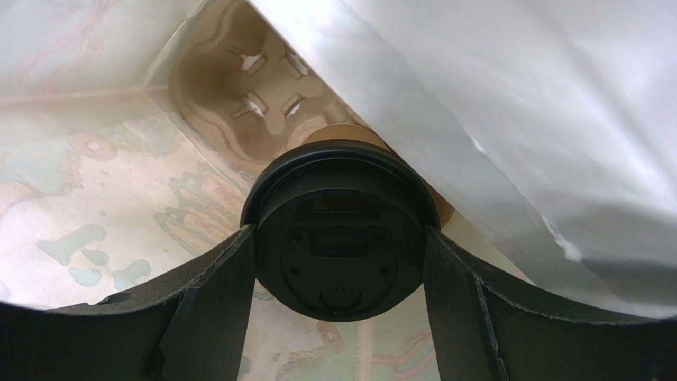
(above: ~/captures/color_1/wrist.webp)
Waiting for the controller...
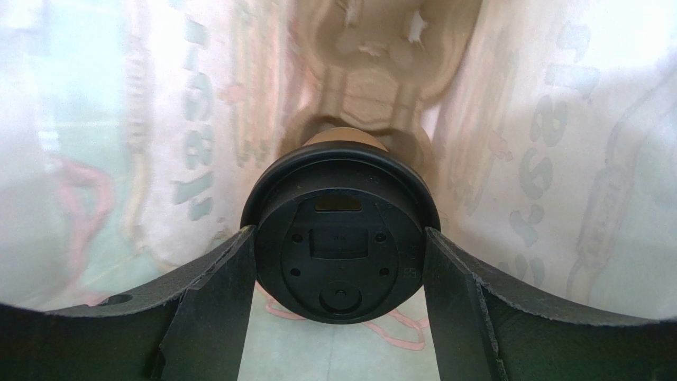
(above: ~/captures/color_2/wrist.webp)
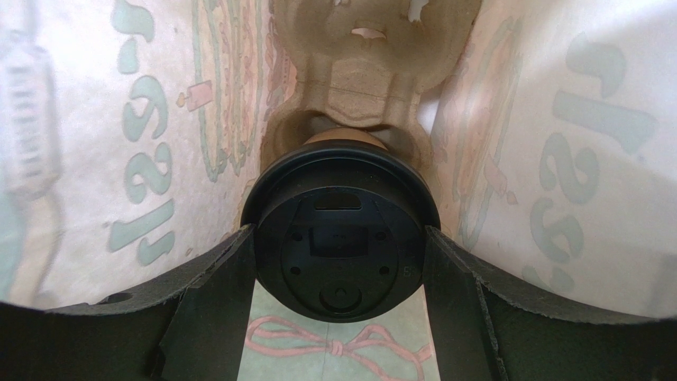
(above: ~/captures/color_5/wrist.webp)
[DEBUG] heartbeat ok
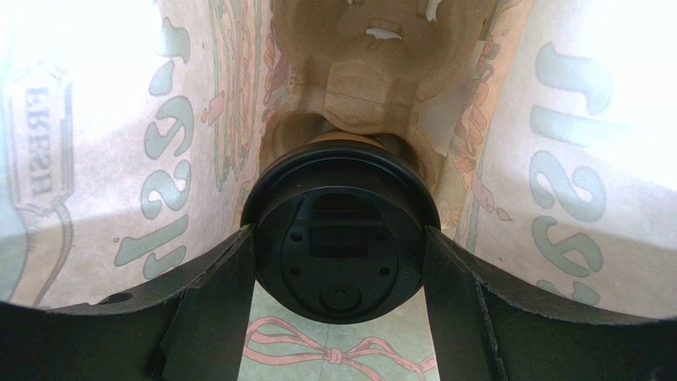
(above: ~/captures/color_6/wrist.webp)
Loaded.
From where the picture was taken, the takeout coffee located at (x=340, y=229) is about 13.5 centimetres away.
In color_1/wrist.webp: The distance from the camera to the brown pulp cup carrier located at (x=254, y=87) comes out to 22.3 centimetres.
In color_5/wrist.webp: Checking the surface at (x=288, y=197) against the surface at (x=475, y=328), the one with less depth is the surface at (x=475, y=328).
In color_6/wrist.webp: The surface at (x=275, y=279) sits 14.4 centimetres from the camera.
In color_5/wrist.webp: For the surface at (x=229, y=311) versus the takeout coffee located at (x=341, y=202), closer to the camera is the surface at (x=229, y=311).
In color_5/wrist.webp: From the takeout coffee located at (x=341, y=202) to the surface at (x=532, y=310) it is 7.8 centimetres.
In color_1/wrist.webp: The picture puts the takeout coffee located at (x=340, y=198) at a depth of 13.2 centimetres.
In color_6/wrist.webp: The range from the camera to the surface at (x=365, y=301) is 14.8 centimetres.
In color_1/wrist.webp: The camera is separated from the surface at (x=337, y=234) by 13.6 centimetres.
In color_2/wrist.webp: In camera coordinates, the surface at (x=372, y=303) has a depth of 15.1 centimetres.
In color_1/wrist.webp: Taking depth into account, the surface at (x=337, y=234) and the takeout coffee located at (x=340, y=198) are 1.5 centimetres apart.
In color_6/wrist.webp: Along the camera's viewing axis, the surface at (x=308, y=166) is 13.8 centimetres out.
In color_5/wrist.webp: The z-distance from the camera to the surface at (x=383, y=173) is 13.9 centimetres.
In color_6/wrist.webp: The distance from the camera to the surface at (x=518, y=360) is 6.8 centimetres.
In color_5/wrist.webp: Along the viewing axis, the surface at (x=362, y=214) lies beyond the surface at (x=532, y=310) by 6.6 centimetres.
